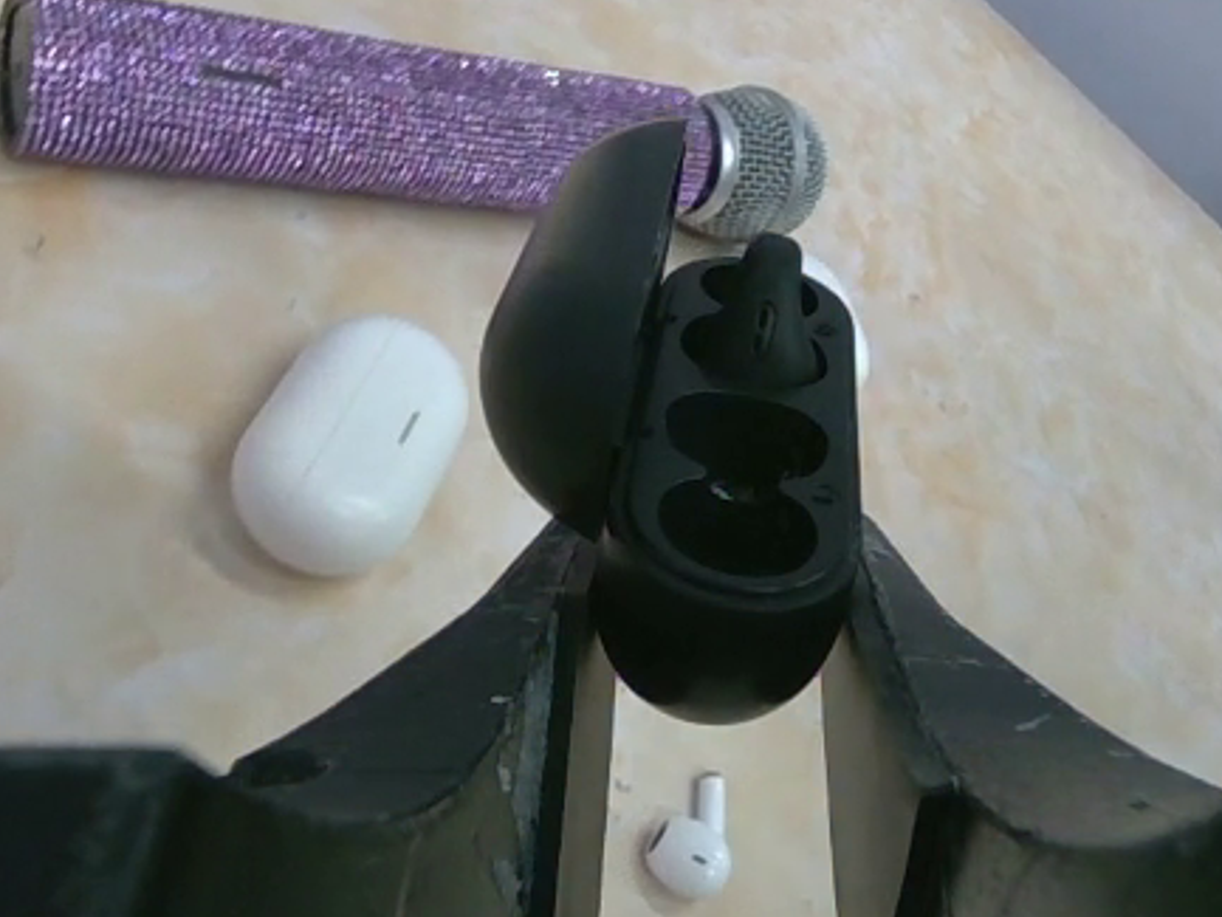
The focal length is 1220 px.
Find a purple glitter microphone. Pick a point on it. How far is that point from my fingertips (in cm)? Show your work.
Where the fingertips would meet: at (714, 545), depth ≈ 14.9 cm
Purple glitter microphone: at (159, 88), depth ≈ 26.3 cm
Ahead = object depth − fingertip depth = 26.3 − 14.9 = 11.4 cm
Right of the fingertips ≈ -12.0 cm
Down from the fingertips ≈ -8.4 cm
Total distance = √(ahead² + right² + down²) = √(11.4² + (-12.0)² + (-8.4)²) = 18.6 cm
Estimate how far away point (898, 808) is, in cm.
9.5
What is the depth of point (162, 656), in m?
0.229
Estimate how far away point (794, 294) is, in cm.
13.1
